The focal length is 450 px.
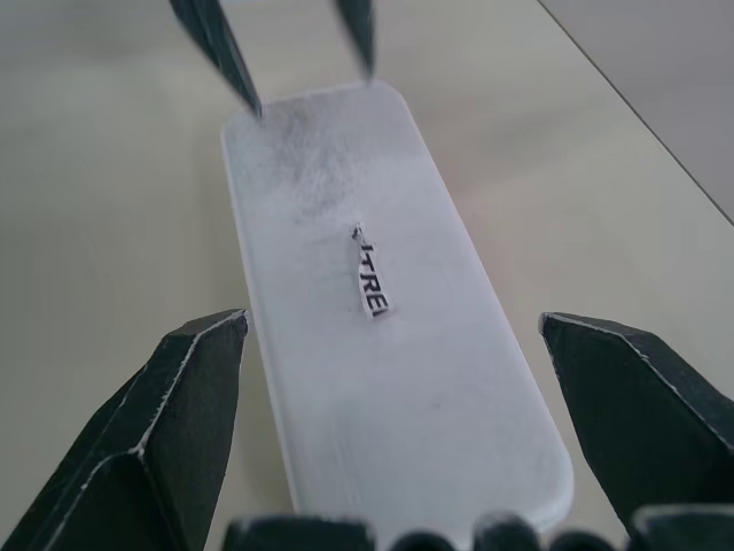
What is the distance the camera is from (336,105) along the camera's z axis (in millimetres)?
239

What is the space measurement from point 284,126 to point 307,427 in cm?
14.9

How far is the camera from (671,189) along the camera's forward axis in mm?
230

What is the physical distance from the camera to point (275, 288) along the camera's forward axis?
0.624 feet

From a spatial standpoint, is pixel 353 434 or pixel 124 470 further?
pixel 353 434

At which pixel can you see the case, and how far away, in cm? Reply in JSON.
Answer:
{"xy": [390, 379], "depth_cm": 17.3}

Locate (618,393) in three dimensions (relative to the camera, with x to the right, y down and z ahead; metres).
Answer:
(0.042, 0.019, 0.074)

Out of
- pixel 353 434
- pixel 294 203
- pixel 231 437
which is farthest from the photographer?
pixel 294 203

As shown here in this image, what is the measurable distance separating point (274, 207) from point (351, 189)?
0.120 ft

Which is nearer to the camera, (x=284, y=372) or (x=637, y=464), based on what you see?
(x=637, y=464)

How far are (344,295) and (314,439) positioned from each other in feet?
0.189

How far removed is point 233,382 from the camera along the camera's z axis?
9.1 cm

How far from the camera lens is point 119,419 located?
6.0 cm

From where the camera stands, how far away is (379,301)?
0.187 meters

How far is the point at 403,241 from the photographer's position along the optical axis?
20.0cm

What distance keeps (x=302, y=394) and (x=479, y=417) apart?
0.215ft

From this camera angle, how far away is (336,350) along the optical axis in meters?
0.178

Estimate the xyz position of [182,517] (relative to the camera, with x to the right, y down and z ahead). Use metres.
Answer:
(-0.026, 0.034, 0.064)
